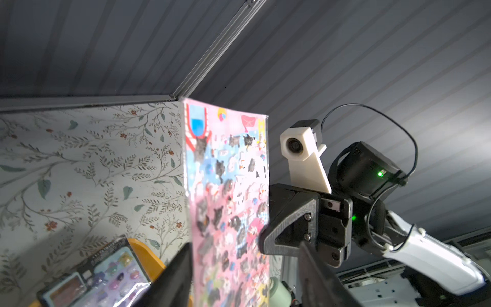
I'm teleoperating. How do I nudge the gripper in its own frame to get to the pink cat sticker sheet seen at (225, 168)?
0.012 m to the left, 0.034 m up and 0.025 m forward.
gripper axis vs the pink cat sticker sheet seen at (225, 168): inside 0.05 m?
Yep.
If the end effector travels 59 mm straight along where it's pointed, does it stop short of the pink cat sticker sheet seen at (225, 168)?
Nope.
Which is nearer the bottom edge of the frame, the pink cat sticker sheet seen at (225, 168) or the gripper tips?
The gripper tips.
